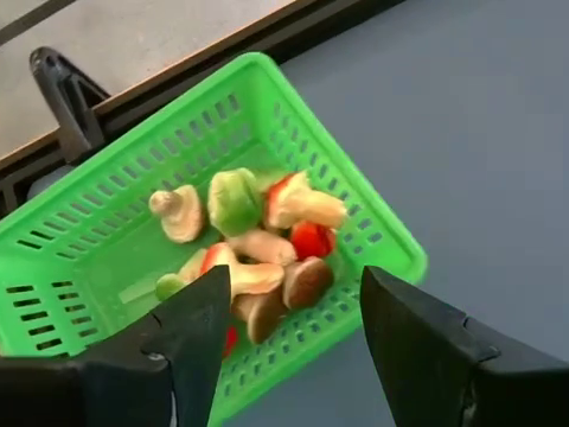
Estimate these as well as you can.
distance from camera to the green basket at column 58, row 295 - 18.2cm
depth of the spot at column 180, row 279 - 17.5cm
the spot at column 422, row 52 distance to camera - 21.7cm
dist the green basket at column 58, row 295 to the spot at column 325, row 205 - 13.7cm
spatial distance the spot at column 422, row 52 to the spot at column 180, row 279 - 17.7cm
